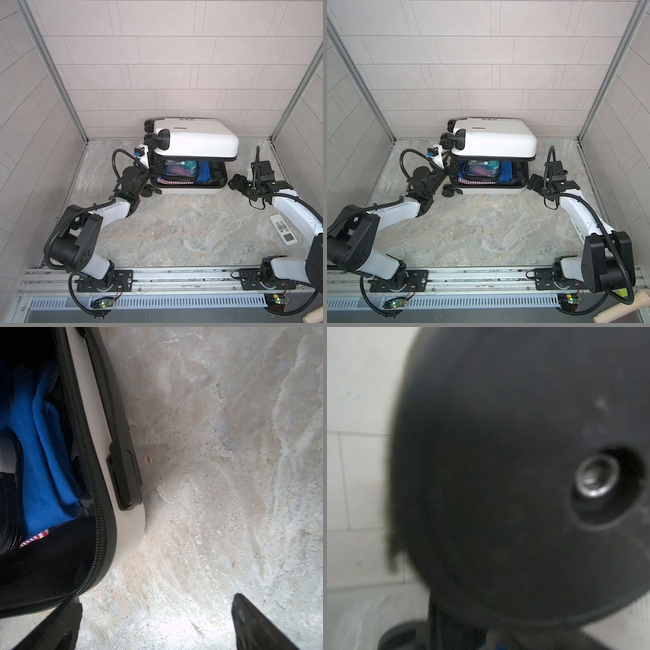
Estimate how far from the lens pixel (405,343) is. Reply in plain English.
Maybe 38.3 centimeters.
Estimate how far from the lens pixel (385,625) is. Reply in plain English.
Maybe 41.5 centimeters.
Estimate how far from the lens pixel (384,572) is. Reply in plain English.
Maybe 47.8 centimeters.
Estimate how far from the lens pixel (331,535) is. Reply in plain English.
Maybe 45.4 centimeters.
Estimate how far from the lens pixel (354,454) is. Reply in plain English.
Maybe 42.4 centimeters.
Estimate how far from the lens pixel (357,427) is. Reply in plain English.
Maybe 41.4 centimeters.
